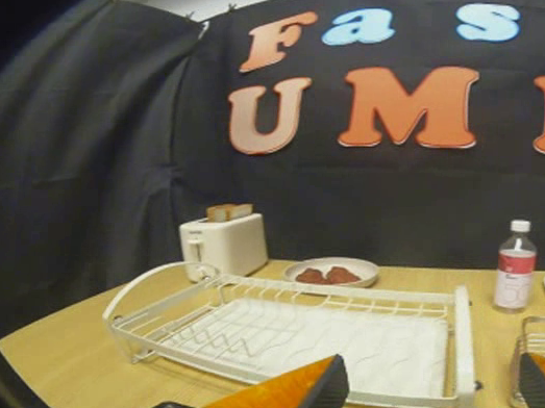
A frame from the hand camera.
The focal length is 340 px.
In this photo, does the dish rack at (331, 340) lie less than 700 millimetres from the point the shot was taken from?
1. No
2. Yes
2. Yes
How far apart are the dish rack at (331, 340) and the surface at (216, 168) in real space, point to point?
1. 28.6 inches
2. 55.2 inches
1. 28.6 inches
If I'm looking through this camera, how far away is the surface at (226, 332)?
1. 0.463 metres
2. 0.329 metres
1. 0.463 metres
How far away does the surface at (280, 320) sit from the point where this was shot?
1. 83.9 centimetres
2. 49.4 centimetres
2. 49.4 centimetres
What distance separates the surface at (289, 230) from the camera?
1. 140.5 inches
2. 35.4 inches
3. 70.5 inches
2. 35.4 inches
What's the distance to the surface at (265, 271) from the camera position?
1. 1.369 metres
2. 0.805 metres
2. 0.805 metres
